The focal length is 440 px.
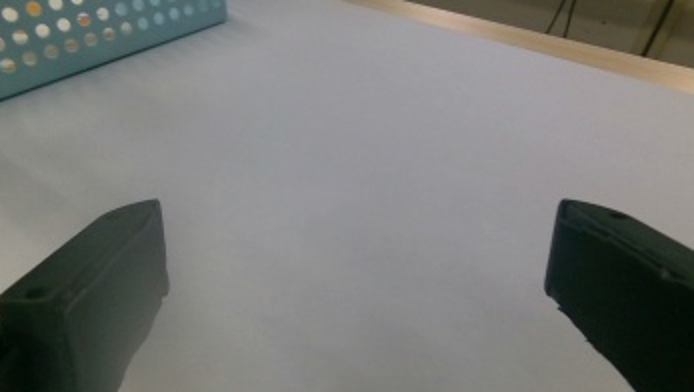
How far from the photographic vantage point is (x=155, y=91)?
1.007ft

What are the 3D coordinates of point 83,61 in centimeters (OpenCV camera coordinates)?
(-20.5, -10.5, 32.1)

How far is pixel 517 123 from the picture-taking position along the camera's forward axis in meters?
0.286

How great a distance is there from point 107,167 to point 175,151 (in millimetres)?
39

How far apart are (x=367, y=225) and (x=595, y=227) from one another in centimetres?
13.7

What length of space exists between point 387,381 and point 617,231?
0.104 m

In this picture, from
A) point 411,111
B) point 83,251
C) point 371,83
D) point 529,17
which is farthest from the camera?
point 529,17

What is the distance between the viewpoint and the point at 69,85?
1.024 ft

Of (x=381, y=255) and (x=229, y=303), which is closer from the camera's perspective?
(x=229, y=303)

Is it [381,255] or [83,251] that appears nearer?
[83,251]

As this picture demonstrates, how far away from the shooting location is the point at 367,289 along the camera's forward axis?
186 mm

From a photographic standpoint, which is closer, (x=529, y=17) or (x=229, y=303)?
(x=229, y=303)

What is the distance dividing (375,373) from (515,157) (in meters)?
0.159

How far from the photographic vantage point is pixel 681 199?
236 millimetres

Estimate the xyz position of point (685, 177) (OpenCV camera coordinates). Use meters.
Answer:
(0.185, -0.011, 0.250)

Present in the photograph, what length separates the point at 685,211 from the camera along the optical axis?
22.9cm

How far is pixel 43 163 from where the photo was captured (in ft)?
0.794

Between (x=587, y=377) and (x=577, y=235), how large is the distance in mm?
105

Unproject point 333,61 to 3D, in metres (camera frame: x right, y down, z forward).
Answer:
(-0.012, -0.109, 0.349)

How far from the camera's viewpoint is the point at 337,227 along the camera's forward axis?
0.697 ft

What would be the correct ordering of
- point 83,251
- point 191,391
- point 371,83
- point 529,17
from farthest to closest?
1. point 529,17
2. point 371,83
3. point 191,391
4. point 83,251

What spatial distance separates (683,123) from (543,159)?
0.109 meters

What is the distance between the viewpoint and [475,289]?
0.189m
